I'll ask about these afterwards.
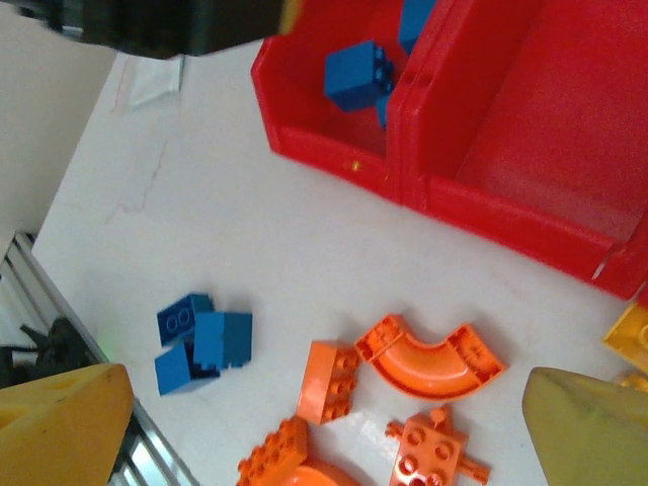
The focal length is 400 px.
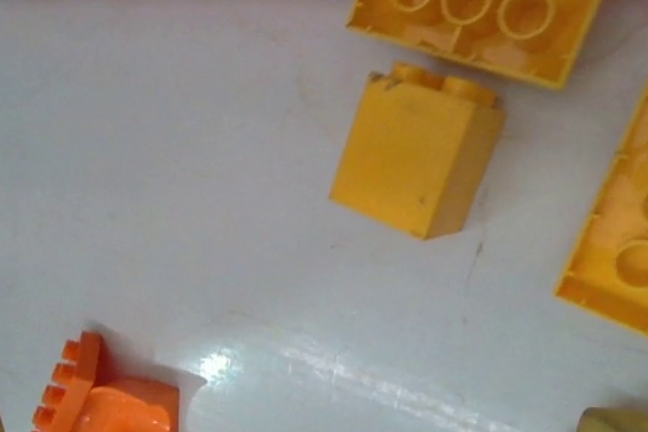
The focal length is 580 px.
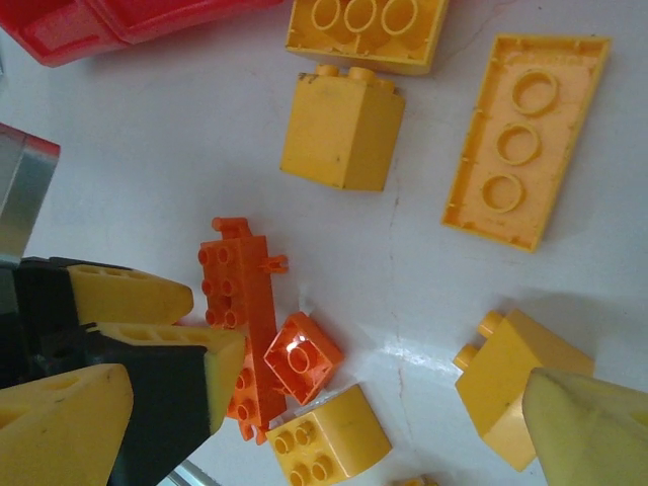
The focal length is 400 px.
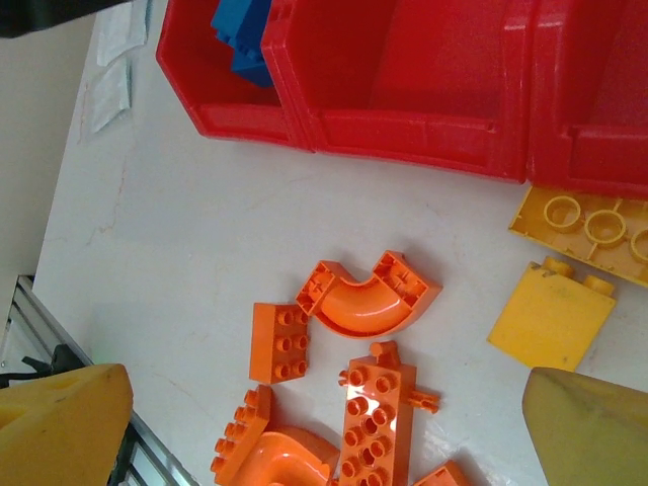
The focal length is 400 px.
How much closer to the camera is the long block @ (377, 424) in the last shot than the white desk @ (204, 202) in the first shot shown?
18.3 cm.
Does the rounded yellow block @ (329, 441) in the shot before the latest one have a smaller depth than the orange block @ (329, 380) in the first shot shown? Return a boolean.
True
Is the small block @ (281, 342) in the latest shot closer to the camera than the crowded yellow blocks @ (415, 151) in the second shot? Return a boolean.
False
